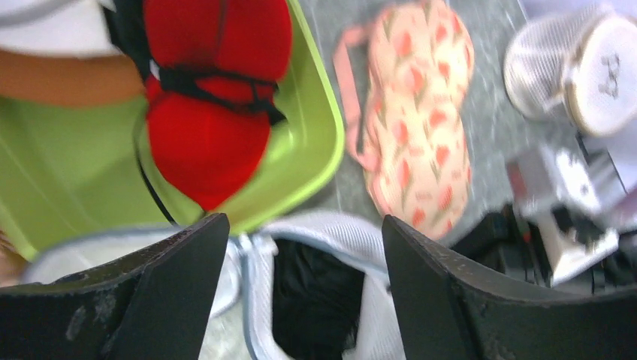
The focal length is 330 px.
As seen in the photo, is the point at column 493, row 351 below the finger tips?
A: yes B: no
A
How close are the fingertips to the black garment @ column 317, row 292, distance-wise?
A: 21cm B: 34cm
A
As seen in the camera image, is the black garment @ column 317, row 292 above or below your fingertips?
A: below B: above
A
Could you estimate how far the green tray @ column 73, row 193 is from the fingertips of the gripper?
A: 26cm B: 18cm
A
